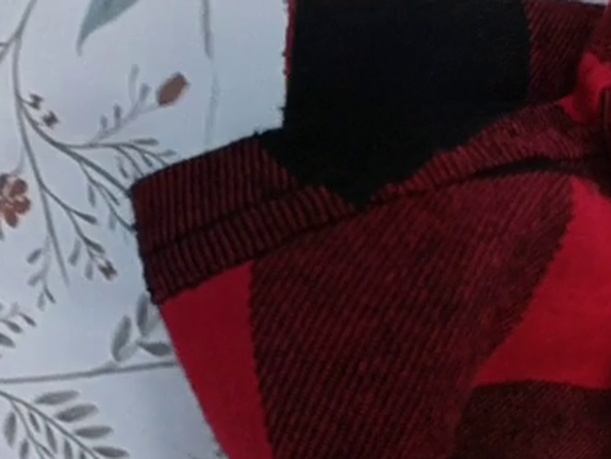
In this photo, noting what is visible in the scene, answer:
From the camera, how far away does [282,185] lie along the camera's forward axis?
0.073 m

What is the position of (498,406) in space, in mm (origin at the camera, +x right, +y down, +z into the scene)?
(28, 27, 85)

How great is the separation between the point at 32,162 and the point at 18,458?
0.079 meters

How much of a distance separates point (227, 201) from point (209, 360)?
19 mm

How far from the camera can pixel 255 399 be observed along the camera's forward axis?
68 mm

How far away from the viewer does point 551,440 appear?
0.278 ft

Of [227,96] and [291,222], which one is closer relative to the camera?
[291,222]

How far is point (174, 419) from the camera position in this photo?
0.454ft

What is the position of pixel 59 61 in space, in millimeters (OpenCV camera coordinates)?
(-63, -42, 142)

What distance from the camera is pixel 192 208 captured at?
7.5 cm

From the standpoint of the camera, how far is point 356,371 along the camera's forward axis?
6.7cm

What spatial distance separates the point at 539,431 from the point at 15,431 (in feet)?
0.428

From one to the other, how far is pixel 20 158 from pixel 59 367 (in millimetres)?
53

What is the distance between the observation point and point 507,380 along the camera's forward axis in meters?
0.084

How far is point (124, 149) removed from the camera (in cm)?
13.9

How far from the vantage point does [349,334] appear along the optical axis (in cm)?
6.7

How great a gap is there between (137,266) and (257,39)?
0.196ft

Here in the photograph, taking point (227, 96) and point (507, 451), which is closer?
point (507, 451)

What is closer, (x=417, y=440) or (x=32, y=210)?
(x=417, y=440)

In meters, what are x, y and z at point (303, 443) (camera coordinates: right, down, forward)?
(0.000, 0.024, 0.066)

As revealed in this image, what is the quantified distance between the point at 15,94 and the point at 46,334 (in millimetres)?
61
